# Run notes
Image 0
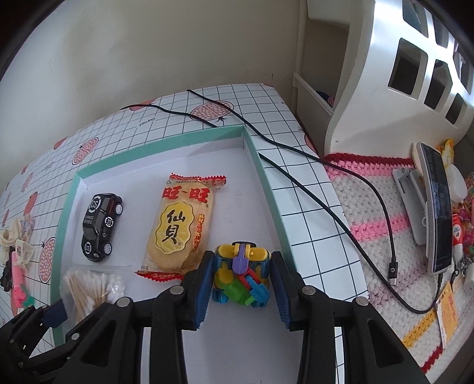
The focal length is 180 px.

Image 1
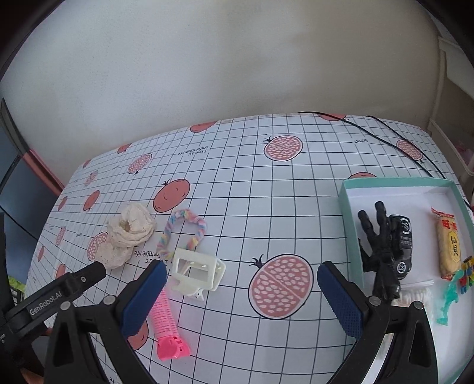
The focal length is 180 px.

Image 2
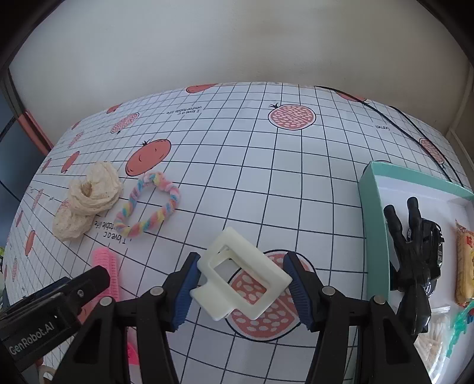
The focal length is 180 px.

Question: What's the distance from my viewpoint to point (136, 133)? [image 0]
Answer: 245 millimeters

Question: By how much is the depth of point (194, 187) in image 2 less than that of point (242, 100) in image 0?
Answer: 101 millimeters

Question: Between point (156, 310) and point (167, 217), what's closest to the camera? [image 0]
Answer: point (156, 310)

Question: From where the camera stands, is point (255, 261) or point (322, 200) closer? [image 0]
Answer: point (255, 261)

